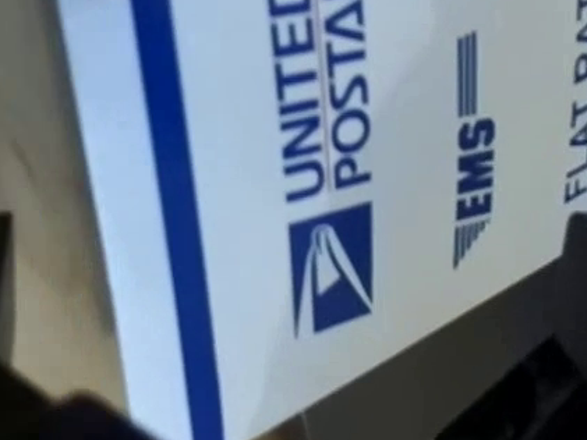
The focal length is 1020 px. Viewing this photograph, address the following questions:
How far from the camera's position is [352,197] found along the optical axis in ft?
0.570

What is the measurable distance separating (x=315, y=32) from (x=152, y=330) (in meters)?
0.051

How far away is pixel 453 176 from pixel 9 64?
8.3cm

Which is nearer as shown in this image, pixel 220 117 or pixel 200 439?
pixel 220 117

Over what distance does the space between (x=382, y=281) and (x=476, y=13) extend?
5.0cm

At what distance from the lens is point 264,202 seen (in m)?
0.161

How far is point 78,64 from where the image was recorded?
0.128 metres

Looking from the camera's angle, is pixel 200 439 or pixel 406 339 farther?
pixel 406 339

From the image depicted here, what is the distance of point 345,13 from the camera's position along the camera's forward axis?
0.508 ft

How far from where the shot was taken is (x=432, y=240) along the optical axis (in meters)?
0.194

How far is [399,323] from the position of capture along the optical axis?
0.653ft

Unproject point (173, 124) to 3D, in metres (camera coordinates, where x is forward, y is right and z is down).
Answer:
(0.142, -0.017, -0.013)

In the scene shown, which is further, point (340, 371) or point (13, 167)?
point (340, 371)

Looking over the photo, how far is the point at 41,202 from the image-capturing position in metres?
0.162

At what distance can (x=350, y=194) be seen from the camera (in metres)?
0.173

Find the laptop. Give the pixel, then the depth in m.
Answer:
[427,385], 0.240 m

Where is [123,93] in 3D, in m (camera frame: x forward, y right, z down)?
(0.135, -0.023, -0.017)

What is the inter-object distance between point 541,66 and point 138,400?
9.3cm
